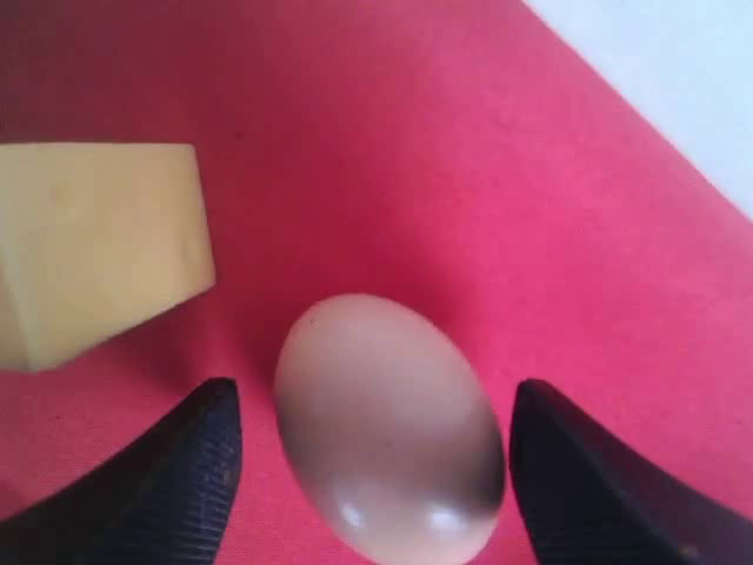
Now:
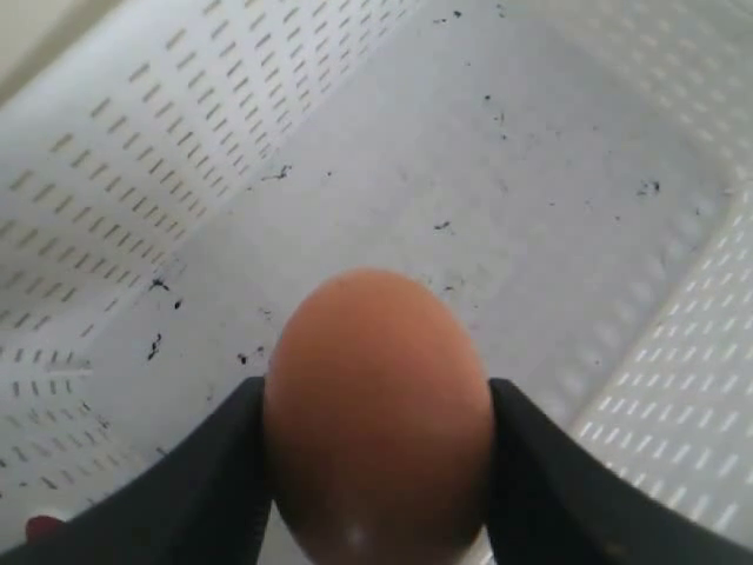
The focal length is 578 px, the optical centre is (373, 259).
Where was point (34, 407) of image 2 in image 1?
out of view
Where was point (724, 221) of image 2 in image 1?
out of view
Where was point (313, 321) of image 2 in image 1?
moved
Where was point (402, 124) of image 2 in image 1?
out of view
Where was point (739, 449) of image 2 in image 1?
out of view
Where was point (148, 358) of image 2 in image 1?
out of view
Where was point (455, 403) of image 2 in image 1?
moved
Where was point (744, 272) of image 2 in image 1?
out of view
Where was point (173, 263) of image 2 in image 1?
out of view
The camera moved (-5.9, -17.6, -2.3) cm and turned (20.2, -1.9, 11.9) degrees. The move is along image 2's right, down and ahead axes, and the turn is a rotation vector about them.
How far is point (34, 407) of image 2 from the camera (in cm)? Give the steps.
Match in image 1: out of view, so can't triangulate
Depth by eye ~ 14.8 cm
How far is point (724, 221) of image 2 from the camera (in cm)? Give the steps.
Match in image 1: out of view, so can't triangulate
Depth by eye ~ 19.2 cm
